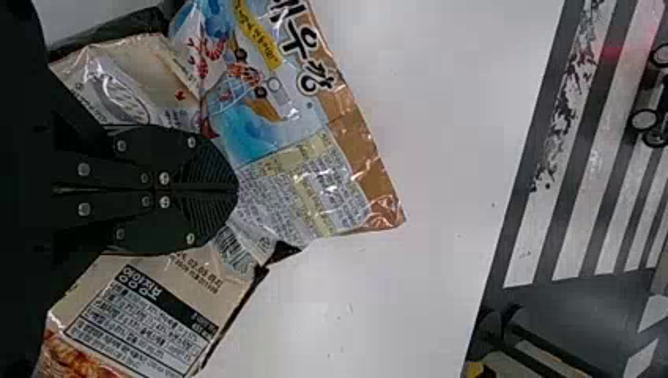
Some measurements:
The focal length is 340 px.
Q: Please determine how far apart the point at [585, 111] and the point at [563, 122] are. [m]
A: Close to 0.266 m.
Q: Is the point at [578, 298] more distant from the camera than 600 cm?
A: No
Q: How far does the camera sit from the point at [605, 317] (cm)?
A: Somewhere near 323.4 cm.
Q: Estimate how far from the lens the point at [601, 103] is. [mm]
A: It's 2181 mm away.
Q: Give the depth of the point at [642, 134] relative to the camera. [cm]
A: Maybe 271.1 cm.
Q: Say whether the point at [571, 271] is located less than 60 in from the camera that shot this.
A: No
